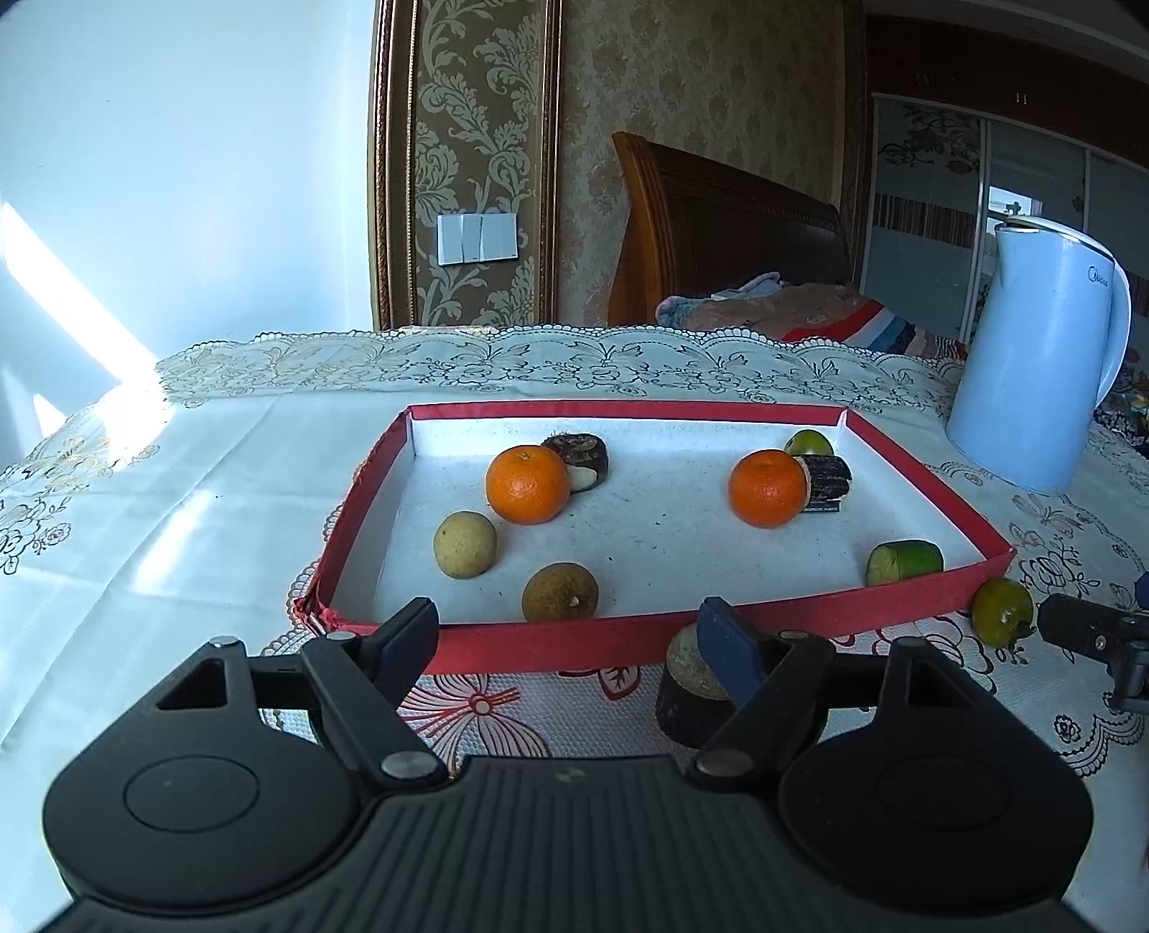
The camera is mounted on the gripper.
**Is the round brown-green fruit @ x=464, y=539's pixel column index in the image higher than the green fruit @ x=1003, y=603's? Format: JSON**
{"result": "no"}

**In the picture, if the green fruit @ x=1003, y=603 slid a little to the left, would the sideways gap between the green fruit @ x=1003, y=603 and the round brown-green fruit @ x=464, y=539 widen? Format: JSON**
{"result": "no"}

